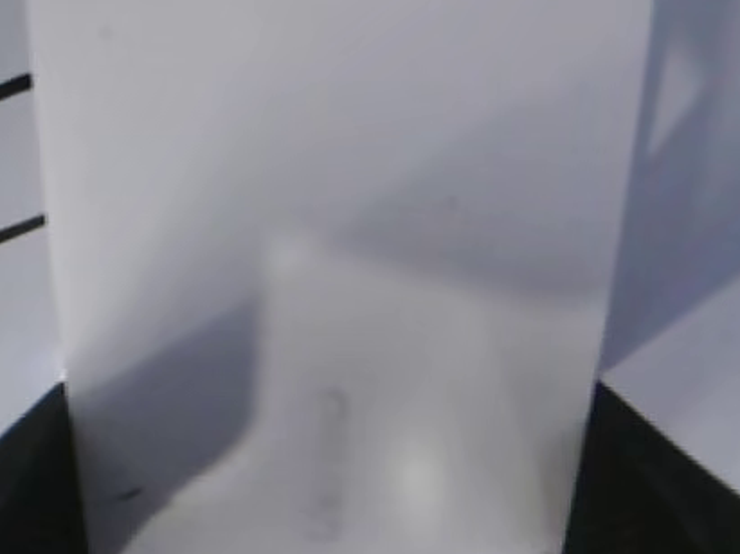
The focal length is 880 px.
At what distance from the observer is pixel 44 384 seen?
158 millimetres

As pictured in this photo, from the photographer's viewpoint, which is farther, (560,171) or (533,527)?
(533,527)

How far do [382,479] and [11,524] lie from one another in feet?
0.139

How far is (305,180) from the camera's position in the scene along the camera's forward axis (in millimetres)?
91

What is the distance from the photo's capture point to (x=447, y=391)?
0.103m

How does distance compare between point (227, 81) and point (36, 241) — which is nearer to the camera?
point (227, 81)

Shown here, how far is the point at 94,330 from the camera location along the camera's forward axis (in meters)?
0.097

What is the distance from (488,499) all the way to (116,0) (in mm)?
72

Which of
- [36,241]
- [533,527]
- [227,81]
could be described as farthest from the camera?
[36,241]

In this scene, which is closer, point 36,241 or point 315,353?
point 315,353

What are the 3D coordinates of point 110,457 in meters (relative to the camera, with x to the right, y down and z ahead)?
(-0.031, 0.022, 0.105)

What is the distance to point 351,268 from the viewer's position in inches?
3.75

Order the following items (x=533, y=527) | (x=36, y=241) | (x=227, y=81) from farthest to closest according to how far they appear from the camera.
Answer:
(x=36, y=241)
(x=533, y=527)
(x=227, y=81)

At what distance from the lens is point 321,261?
0.095 m

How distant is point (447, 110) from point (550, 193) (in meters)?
0.015

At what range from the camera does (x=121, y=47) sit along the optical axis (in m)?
0.085

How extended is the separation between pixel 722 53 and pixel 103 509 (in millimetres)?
104

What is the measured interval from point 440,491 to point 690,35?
7.2 centimetres

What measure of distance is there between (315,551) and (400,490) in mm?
14

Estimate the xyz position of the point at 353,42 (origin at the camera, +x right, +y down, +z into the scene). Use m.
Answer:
(-0.002, -0.023, 0.086)

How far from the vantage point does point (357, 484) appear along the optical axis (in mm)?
108

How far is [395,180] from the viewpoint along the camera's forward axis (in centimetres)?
9.2

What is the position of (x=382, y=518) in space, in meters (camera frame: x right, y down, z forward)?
(0.002, 0.030, 0.111)
